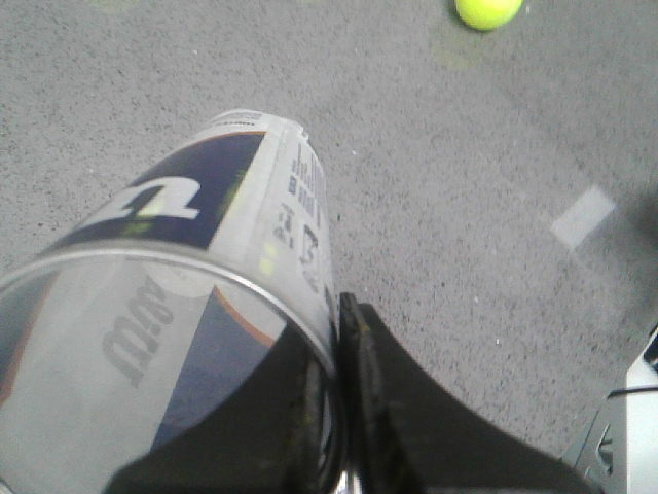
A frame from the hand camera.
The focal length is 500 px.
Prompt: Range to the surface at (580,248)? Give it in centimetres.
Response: about 45.1 cm

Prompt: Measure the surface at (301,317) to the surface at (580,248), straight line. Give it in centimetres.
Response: about 42.1 cm

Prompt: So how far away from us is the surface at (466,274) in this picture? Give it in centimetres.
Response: about 41.4 cm

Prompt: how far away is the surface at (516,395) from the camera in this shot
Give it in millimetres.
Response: about 385 mm

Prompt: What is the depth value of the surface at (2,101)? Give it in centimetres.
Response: about 38.0 cm

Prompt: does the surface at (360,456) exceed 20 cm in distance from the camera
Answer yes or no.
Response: no

